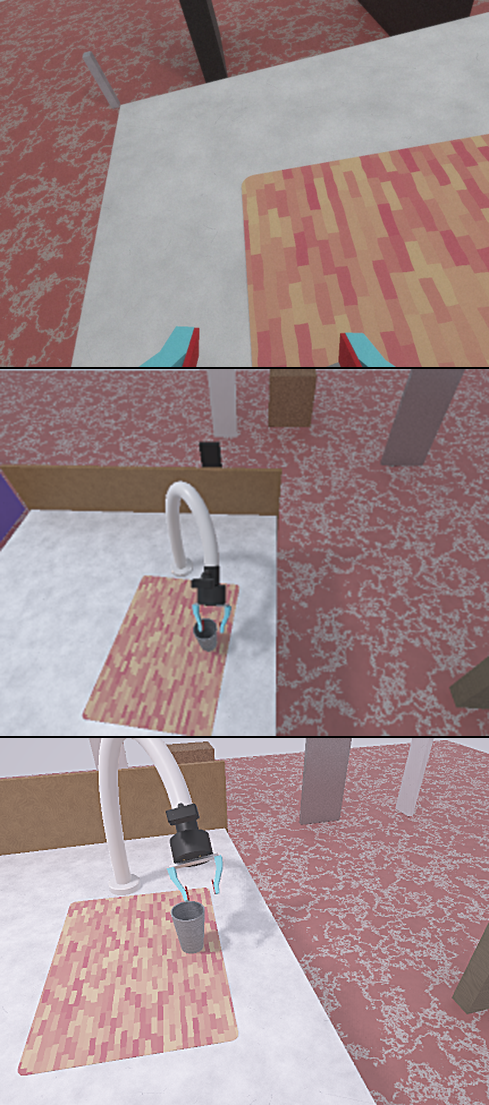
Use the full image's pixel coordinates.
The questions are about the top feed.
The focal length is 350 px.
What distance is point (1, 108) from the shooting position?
7.532 feet

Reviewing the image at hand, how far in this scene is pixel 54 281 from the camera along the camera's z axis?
1311mm

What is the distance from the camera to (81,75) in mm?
2376

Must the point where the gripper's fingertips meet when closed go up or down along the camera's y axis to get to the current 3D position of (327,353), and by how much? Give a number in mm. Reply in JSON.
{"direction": "down", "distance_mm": 71}

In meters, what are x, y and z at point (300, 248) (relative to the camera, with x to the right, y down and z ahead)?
(0.054, 0.064, 0.344)

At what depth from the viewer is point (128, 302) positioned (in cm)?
34.5

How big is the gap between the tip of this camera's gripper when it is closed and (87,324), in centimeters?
26.5

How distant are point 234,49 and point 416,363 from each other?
216.6 cm

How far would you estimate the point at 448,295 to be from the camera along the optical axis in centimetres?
28.9

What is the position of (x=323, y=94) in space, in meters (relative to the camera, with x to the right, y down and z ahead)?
(0.111, -0.125, 0.497)

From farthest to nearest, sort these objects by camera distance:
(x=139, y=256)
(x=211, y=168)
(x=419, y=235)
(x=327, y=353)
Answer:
(x=211, y=168) → (x=139, y=256) → (x=419, y=235) → (x=327, y=353)

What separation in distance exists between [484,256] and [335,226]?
0.416 ft

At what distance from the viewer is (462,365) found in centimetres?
25.6

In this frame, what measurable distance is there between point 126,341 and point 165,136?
0.28 metres

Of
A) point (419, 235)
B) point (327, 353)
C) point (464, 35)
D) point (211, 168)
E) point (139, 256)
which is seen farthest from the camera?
point (464, 35)

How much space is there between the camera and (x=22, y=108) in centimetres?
223.8

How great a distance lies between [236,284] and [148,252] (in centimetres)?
10.8

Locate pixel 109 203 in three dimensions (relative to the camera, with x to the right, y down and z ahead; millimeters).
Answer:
(-168, 25, 440)

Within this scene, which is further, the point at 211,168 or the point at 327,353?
the point at 211,168

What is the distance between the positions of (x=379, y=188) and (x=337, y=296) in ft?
0.42

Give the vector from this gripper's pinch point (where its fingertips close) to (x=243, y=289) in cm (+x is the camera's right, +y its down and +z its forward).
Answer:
(-1.1, 3.5, 19.0)

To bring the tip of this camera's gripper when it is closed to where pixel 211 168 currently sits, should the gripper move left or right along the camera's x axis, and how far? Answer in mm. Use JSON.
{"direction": "left", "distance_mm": 50}

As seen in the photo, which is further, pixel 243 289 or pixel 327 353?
pixel 243 289

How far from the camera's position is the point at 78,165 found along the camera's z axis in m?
1.74

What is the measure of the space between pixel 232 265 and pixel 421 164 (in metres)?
0.23

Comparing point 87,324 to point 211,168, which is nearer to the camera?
point 87,324

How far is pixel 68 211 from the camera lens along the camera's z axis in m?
1.54
